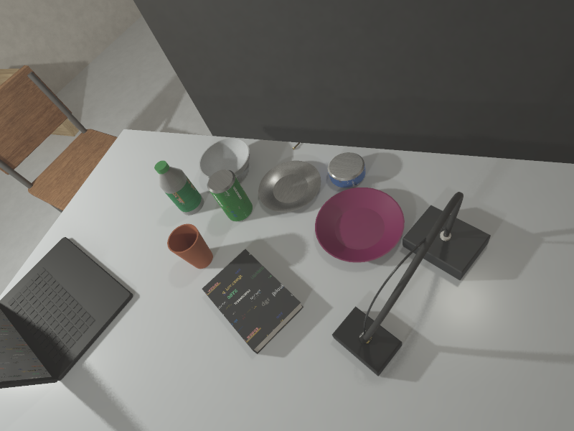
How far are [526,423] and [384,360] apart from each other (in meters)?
0.21

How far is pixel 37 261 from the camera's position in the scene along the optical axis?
3.274 ft

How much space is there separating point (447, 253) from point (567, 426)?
0.29 m

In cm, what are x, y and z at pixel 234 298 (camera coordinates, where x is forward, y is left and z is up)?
(75.2, 10.5, -16.7)

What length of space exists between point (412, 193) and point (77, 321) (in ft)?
2.61

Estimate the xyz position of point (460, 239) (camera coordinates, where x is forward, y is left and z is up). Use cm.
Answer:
(68.6, -31.9, -4.4)

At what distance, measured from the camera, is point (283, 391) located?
25.76 inches

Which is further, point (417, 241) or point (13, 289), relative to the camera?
point (13, 289)

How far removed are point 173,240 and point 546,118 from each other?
42.18 inches

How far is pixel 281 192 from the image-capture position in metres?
0.90

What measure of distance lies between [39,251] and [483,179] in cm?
112.6

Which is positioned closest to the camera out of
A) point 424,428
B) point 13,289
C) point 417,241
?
point 424,428

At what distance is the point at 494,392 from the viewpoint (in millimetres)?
573

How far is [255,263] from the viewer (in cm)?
78.5

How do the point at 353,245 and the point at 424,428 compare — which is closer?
the point at 424,428

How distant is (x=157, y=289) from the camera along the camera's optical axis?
0.85m

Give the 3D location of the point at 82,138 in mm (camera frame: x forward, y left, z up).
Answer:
(1928, 1059, 395)

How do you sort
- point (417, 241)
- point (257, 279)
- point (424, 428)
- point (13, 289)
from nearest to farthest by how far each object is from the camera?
point (424, 428) → point (417, 241) → point (257, 279) → point (13, 289)

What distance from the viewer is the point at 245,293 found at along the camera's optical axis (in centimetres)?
75.2

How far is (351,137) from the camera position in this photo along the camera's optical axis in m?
1.40

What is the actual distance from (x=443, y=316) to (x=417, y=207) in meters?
0.23

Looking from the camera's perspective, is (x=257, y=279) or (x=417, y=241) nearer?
(x=417, y=241)

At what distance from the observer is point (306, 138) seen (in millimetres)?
1492
